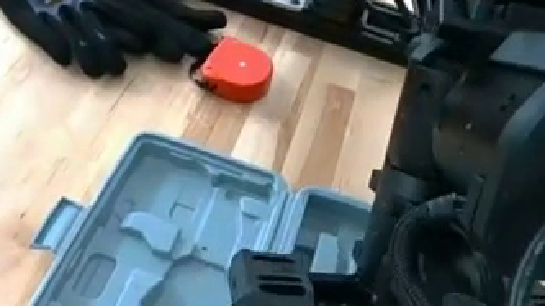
the orange tape measure at (238, 72) width estimate - 60 mm.
estimated depth of the orange tape measure at (238, 72) - 470 mm.
